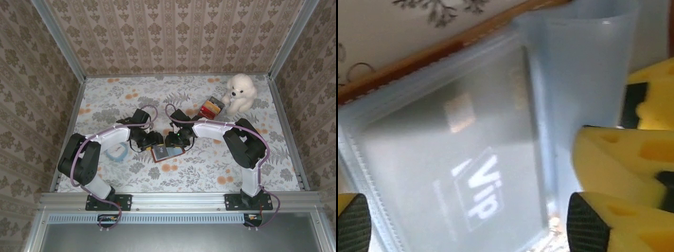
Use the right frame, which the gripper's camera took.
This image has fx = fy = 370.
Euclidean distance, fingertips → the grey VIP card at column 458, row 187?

25 millimeters

